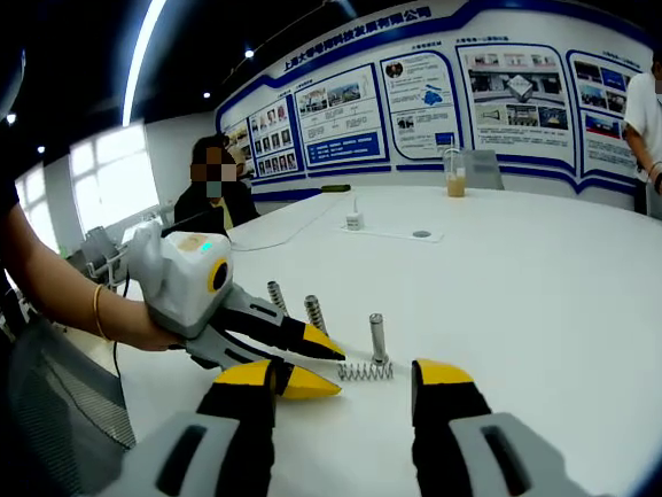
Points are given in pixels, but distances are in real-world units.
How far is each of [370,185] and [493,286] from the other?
2.43 meters

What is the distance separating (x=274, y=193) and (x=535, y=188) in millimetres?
3502

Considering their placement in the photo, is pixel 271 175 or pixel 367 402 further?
pixel 271 175

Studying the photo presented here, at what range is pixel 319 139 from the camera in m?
2.73

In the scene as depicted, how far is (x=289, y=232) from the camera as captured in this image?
0.68 metres

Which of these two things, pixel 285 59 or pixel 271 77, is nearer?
pixel 285 59

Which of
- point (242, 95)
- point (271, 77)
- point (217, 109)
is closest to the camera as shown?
point (271, 77)

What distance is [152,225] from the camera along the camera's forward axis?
136 millimetres

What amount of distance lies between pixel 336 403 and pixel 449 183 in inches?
31.38

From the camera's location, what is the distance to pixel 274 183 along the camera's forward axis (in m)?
3.63

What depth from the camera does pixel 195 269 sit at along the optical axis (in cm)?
14.1

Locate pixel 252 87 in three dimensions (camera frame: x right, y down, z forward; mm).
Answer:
(-1271, -2527, 3056)

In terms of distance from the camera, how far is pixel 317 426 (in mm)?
160

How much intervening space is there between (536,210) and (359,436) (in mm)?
759

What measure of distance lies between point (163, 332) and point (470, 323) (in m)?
0.31

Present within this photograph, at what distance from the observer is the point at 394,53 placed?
1686 mm

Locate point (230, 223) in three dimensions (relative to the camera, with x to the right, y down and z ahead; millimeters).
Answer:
(-478, -119, 1068)

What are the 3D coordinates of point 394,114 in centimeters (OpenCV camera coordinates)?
(59.3, -130.3, 201.9)

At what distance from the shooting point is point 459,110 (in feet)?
5.26

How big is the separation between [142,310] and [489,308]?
374 millimetres

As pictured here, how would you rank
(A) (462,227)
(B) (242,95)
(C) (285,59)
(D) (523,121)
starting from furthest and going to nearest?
(B) (242,95), (C) (285,59), (D) (523,121), (A) (462,227)

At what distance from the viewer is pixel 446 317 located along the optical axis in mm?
254

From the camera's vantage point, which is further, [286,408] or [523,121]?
[523,121]
